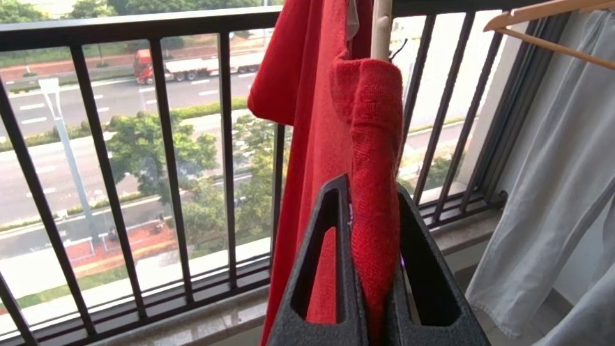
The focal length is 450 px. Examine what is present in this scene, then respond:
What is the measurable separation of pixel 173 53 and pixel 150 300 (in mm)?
646

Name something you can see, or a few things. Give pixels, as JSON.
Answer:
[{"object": "garment", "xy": [307, 90]}]

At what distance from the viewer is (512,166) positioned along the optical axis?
1676mm

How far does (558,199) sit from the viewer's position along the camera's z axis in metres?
1.022

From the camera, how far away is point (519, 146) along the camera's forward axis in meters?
1.646

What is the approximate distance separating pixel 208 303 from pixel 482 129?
1095 millimetres

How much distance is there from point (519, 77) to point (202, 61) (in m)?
1.097

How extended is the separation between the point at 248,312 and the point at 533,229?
778 mm

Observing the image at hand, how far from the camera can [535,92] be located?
1544 mm

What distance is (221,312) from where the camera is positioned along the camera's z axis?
1.243 m

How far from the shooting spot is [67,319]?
105.5 centimetres

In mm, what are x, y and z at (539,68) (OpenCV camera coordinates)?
(765, -344, 1494)

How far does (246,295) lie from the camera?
129.5 cm

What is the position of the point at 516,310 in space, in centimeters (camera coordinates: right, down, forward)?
(50.9, 33.5, 106.5)

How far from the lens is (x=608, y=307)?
2.873ft
